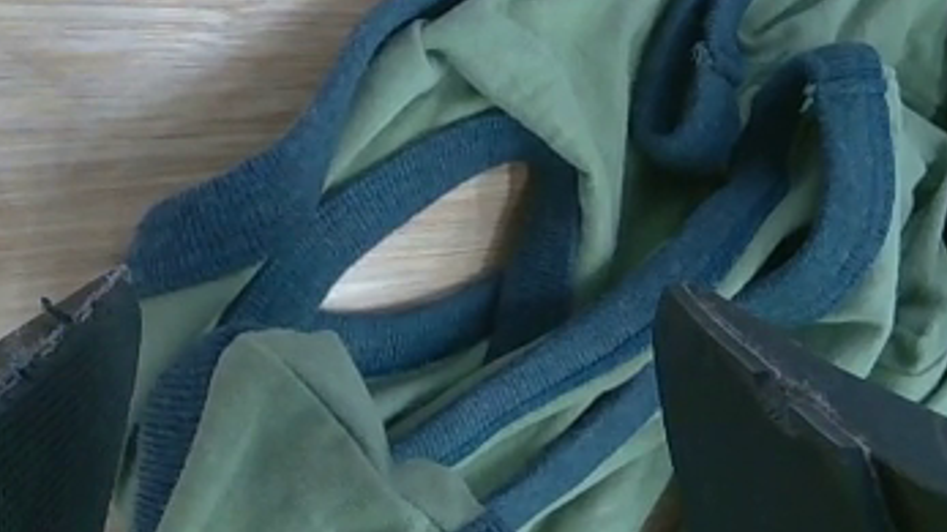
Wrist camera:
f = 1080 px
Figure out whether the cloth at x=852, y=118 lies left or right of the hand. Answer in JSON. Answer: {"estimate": "right"}
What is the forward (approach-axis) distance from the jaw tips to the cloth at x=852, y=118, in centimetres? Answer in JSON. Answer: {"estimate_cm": 7.2}
